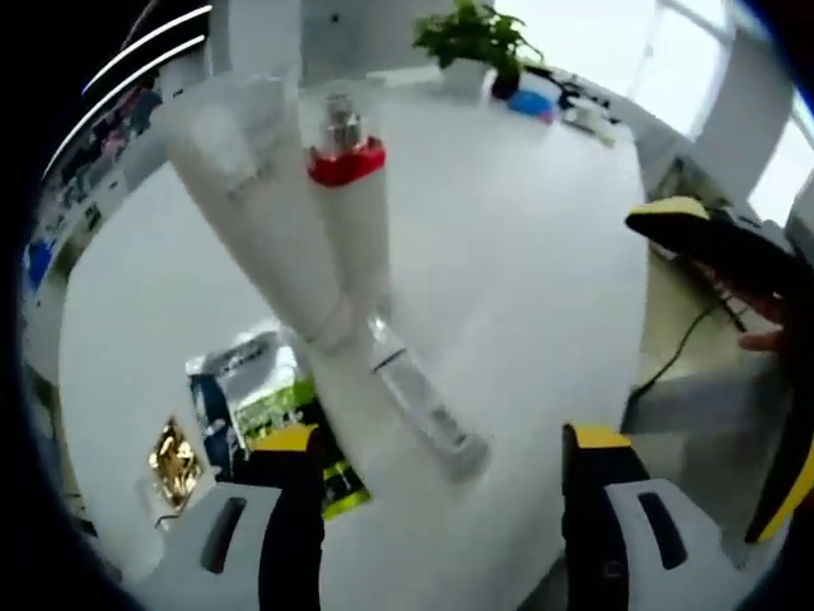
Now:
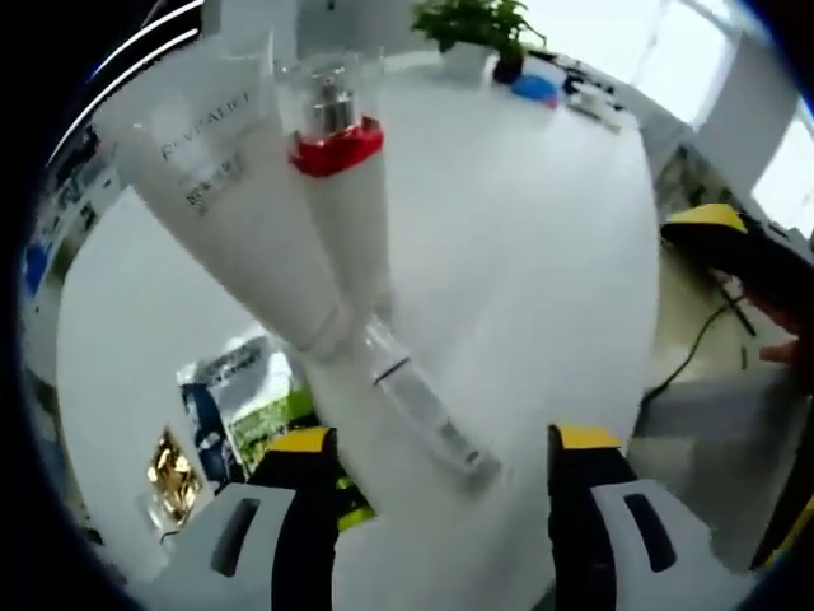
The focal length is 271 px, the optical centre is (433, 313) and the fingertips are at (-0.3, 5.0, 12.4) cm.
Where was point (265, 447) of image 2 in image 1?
[266, 435]
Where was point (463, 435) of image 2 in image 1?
[453, 419]
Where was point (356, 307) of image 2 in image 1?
[359, 305]
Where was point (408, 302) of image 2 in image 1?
[408, 300]
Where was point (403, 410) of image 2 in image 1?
[399, 398]
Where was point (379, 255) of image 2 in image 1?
[381, 256]
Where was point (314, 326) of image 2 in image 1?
[321, 317]
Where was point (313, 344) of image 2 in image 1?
[319, 335]
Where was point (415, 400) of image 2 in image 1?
[410, 389]
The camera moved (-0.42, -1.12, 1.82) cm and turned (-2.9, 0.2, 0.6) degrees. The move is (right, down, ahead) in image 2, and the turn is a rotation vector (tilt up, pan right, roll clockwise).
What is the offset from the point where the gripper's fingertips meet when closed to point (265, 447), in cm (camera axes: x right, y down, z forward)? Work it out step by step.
In image 1: (266, 435)
Lens distortion: too large to triangulate
Estimated depth ≈ 13.7 cm
Right of the camera ≈ -11.2 cm
Down from the camera ≈ 8.9 cm
From the fingertips = (right, down, depth) − fingertips = (-11.2, 8.9, 13.7) − (-0.3, 5.0, 12.4) = (-10.9, 3.9, 1.3) cm
Between the fingers? no
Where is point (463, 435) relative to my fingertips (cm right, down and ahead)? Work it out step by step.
In image 1: (453, 419)
Lens distortion: too large to triangulate
Estimated depth ≈ 13.3 cm
Right of the camera ≈ 1.6 cm
Down from the camera ≈ 6.5 cm
From the fingertips = (right, down, depth) − fingertips = (1.6, 6.5, 13.3) − (-0.3, 5.0, 12.4) = (1.9, 1.5, 0.9) cm
Between the fingers? maybe
